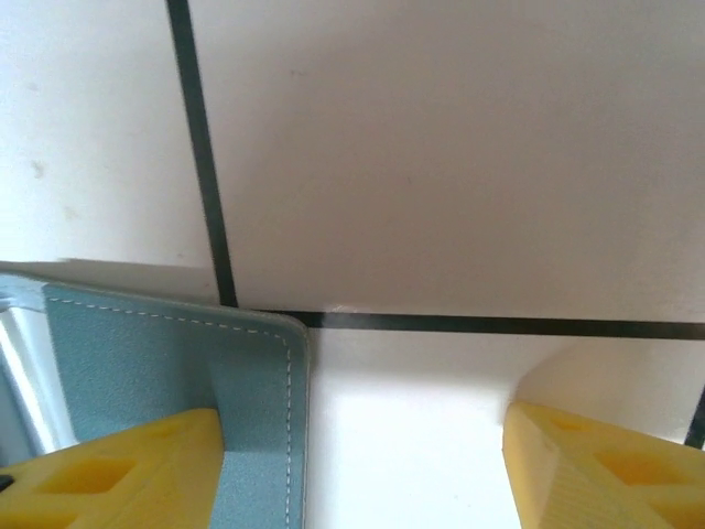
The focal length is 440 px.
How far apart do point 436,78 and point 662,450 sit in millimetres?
70

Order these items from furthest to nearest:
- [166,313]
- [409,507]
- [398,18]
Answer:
[409,507] > [166,313] > [398,18]

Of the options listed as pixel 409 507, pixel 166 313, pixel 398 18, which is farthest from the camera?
pixel 409 507

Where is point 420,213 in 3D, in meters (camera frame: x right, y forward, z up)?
(0.013, 0.080, 0.010)

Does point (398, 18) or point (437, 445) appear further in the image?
point (437, 445)

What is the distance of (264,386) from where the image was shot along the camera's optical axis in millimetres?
91

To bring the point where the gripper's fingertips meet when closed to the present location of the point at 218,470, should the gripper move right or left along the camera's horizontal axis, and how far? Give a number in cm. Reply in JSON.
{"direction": "left", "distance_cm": 3.1}

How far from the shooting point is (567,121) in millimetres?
71

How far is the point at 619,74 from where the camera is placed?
0.220ft

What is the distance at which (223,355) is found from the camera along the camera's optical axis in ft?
0.295

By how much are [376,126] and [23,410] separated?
4.47 inches

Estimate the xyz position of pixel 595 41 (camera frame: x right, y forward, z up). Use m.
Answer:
(0.037, 0.066, 0.035)

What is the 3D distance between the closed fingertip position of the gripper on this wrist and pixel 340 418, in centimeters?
1.1

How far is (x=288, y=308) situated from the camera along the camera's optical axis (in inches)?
3.64

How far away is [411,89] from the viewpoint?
7.2 centimetres

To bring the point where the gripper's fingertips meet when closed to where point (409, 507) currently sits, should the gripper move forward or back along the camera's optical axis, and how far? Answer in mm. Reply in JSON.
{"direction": "forward", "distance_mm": 20}

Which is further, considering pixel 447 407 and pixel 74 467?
pixel 447 407

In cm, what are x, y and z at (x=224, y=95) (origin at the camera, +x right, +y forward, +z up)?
(-2.2, 7.6, 3.0)

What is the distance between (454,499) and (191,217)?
9.3 cm

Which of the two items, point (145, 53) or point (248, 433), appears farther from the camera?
point (248, 433)

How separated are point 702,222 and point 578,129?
0.091 feet

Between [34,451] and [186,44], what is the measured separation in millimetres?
111

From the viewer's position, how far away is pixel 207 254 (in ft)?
0.294

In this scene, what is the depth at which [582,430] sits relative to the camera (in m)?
0.076

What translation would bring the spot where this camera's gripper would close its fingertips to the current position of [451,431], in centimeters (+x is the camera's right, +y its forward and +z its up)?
(2.1, 0.8, -0.3)

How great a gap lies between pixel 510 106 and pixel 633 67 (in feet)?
0.061

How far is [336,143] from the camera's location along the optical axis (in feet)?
0.253
